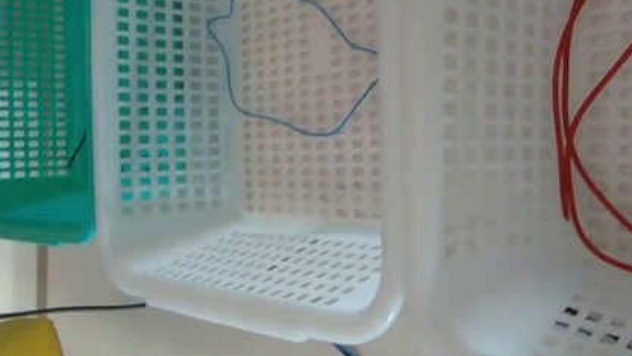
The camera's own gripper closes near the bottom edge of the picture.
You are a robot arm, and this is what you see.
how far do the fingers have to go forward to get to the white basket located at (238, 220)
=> 32.5 centimetres
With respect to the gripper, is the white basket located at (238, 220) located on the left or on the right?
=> left
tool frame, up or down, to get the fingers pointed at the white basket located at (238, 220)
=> down
